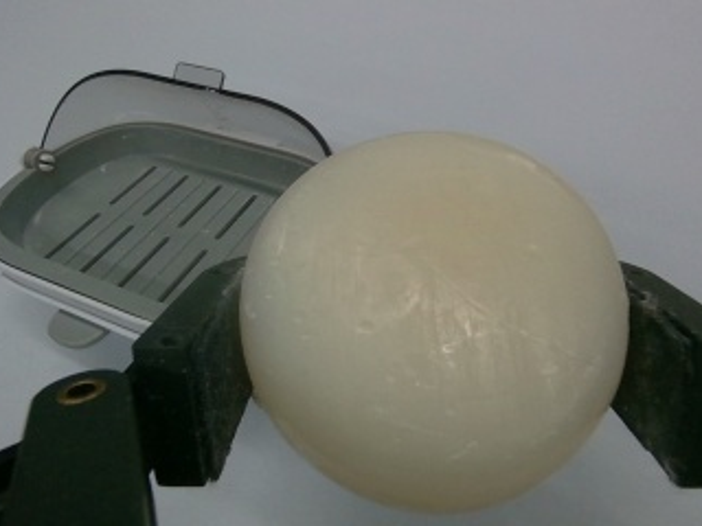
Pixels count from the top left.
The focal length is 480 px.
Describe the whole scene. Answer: A smooth, round, cream-coloured object with light scratches is held between two dark gripper jaws. Behind it to the left is a grey dish with slots in its base and a see-through lid standing open. The background is plain and pale grey.
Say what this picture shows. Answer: A dark gripper holds a round cream-coloured object in front of a grey slotted dish with a clear lid.
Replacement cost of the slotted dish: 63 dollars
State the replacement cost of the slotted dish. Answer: 63 dollars
Does the point at (64,71) or the point at (450,38) sit farther from the camera? Answer: The point at (64,71).
Given 30 centimetres, is the soap dish near (128,224) nearer the camera than that? Answer: Yes.
For the point at (128,132) and the point at (172,502), which is farther from the camera? Answer: The point at (128,132).
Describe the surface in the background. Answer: A plain, pale grey surface
